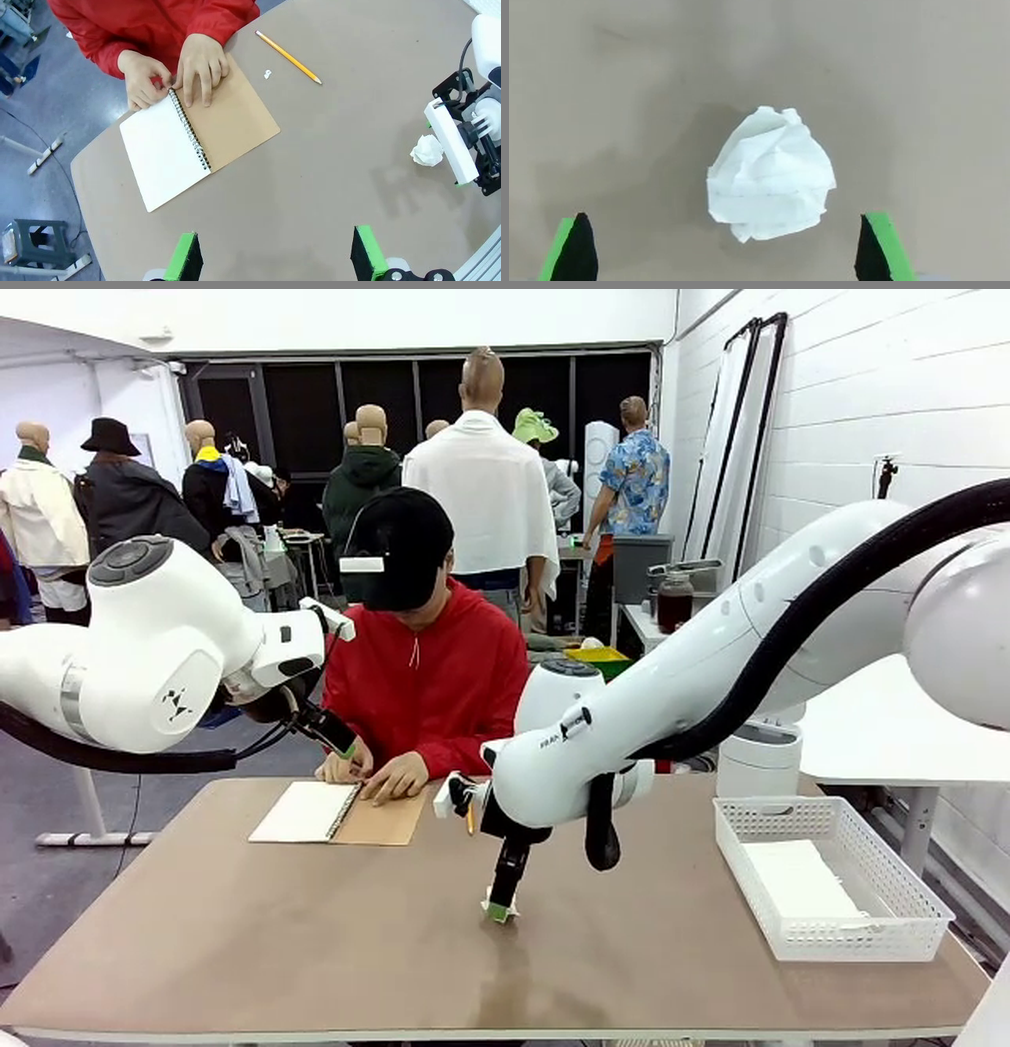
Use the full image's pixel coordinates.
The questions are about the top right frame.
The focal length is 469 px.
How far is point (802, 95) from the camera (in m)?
0.193
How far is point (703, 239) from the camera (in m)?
0.199
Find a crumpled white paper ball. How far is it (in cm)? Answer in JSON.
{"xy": [769, 173], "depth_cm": 15.9}
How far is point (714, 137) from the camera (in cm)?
19.3
